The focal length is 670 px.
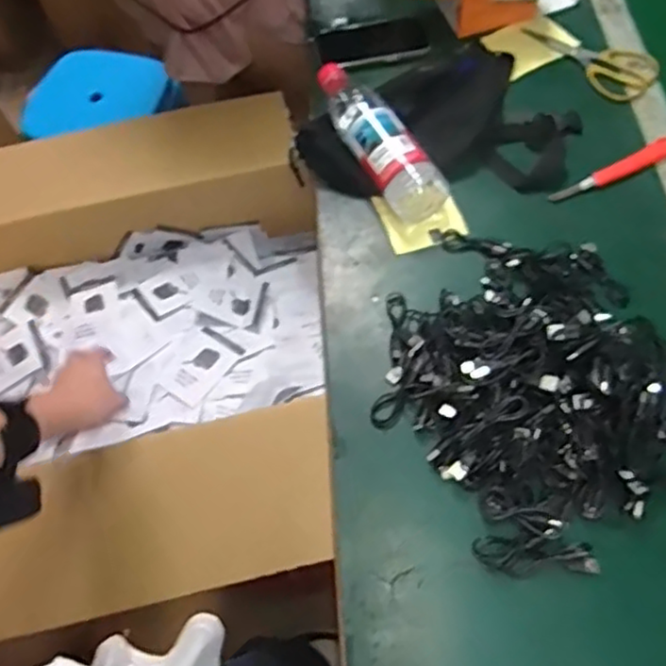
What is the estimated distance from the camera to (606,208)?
744 millimetres

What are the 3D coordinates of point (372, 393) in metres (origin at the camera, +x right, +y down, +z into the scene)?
(0.038, 0.059, 0.664)

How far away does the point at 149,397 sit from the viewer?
0.84 metres

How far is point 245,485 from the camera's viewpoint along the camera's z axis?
2.283 feet

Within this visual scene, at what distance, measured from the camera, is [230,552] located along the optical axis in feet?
2.23

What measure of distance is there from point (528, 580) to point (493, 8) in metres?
0.68

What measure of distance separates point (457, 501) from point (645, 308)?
0.28 meters

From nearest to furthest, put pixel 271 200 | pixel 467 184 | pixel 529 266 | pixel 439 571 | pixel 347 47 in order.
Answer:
pixel 439 571 → pixel 529 266 → pixel 467 184 → pixel 347 47 → pixel 271 200

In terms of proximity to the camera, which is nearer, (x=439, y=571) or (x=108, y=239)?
(x=439, y=571)

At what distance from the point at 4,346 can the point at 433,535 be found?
2.113ft

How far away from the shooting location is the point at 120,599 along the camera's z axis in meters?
0.66

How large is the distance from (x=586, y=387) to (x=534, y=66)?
466 millimetres

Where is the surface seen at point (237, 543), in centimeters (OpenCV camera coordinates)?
(-9.6, 21.0, 68.1)

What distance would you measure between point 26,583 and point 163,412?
0.24 metres

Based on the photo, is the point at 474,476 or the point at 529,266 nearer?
the point at 474,476

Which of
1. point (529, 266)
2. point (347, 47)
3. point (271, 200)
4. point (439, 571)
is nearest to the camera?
point (439, 571)

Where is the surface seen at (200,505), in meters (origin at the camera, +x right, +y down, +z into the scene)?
(-0.135, 0.175, 0.693)

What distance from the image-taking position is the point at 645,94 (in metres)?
0.82

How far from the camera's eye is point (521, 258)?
70.6 centimetres

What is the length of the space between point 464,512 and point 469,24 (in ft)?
2.04

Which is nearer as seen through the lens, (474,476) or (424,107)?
(474,476)

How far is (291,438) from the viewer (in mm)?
702

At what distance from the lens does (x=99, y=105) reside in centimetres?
135.7
